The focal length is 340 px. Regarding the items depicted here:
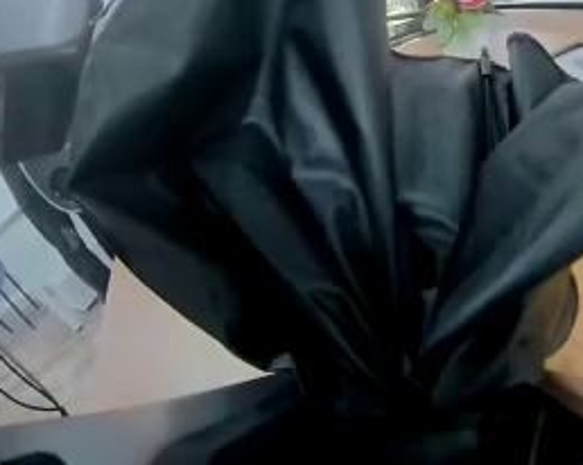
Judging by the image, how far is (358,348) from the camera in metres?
0.093

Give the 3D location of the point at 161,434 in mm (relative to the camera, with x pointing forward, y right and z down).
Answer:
(75, -31, 44)

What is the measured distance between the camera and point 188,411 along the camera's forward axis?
86 mm

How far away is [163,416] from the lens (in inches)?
3.26

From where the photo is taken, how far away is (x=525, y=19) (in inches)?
21.36

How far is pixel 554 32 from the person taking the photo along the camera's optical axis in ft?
1.352

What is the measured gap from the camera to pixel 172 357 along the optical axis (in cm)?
25.2

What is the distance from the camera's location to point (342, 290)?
93 millimetres

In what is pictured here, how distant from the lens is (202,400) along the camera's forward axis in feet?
0.306

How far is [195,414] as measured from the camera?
85mm
